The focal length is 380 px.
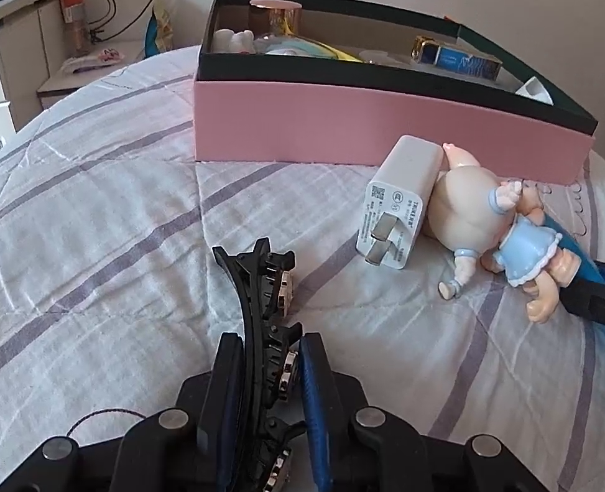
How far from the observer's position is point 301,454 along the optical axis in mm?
100

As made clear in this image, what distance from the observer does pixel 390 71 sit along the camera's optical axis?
18.1 cm

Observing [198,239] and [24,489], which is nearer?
[24,489]

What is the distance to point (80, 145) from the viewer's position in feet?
0.62

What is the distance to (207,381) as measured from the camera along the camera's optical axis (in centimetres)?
9.6

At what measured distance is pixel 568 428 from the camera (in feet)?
0.37

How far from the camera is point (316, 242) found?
0.538 feet

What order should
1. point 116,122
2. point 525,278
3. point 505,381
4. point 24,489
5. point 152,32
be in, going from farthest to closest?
point 152,32
point 116,122
point 525,278
point 505,381
point 24,489

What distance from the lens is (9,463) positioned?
2.98 inches

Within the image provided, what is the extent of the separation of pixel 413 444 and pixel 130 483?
0.06 m

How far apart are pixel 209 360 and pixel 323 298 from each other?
4.9 centimetres

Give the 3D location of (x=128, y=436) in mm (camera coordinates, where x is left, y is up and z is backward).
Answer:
(35, -40, -67)

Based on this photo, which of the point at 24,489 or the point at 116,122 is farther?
the point at 116,122

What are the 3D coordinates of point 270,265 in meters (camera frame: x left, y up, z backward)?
(0.012, -0.007, -0.138)

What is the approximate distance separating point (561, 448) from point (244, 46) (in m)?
0.25

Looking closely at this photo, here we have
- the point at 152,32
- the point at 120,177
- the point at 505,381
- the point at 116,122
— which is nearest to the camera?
the point at 505,381

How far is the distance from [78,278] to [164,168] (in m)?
0.08

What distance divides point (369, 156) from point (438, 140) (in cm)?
4.4

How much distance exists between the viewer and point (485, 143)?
218 millimetres

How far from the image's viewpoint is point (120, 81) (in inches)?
10.22

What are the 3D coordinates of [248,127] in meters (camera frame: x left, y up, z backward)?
(0.027, 0.061, -0.191)

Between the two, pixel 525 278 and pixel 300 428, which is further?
pixel 525 278

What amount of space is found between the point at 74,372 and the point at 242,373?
5.6 centimetres
